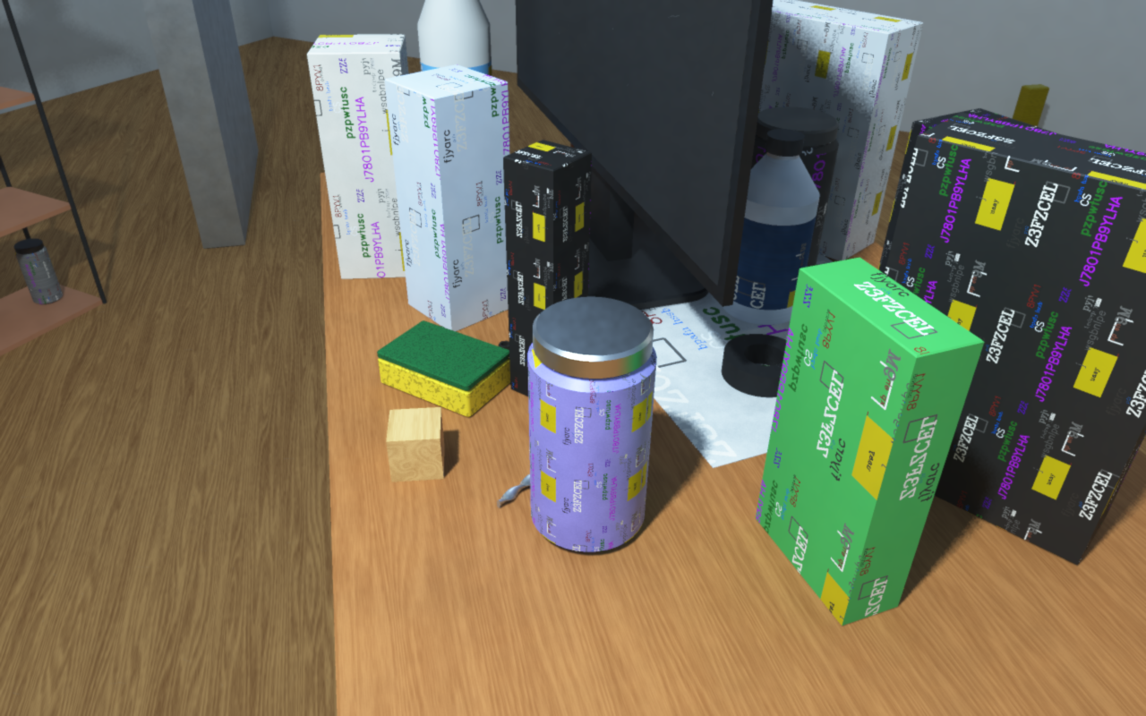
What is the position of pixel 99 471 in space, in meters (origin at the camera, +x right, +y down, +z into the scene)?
(-0.873, 0.209, 1.576)

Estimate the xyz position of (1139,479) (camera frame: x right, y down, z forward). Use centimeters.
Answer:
(38.9, 8.3, 58.6)

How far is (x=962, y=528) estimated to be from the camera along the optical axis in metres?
0.544

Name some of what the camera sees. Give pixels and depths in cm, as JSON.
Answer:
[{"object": "cube", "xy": [415, 444], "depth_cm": 55.9}, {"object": "box", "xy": [860, 432], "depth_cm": 42.8}]

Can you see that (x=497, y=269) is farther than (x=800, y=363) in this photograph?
Yes

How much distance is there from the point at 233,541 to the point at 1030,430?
1.279 meters

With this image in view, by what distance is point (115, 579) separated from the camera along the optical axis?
4.460 ft

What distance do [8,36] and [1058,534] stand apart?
3.916 m

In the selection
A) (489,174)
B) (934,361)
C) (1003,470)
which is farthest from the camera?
(489,174)

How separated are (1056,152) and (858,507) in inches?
8.64

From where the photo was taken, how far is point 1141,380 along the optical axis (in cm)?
45.1

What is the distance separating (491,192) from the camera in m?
0.698

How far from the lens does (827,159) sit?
2.472 ft

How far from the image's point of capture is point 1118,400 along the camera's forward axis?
0.463 metres

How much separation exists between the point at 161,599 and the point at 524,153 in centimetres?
109.9

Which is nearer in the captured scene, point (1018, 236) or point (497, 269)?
point (1018, 236)

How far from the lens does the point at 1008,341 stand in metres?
0.491

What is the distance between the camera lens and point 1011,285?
0.478m
